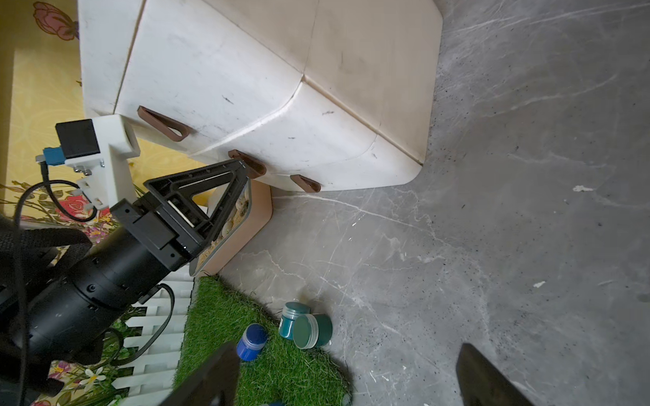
the spot at pixel (415, 173) camera distance:
10.4 inches
front-most of the white drawer chest at pixel (245, 78), the spot at pixel (117, 144):
the white drawer chest at pixel (245, 78)
line length the white drawer chest at pixel (245, 78) to the spot at pixel (117, 144):
7.0 inches
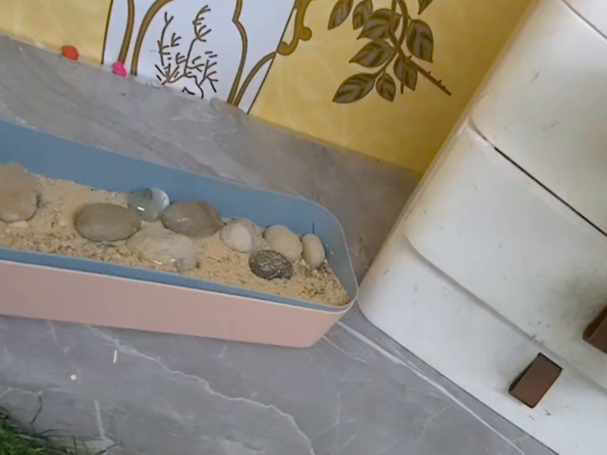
the spot at pixel (249, 315) camera distance:
13.3 inches
front-most of the spot at pixel (511, 407), the spot at pixel (22, 220):
the spot at pixel (22, 220)
line length the spot at pixel (343, 37) to the spot at pixel (16, 189):
12.3 inches
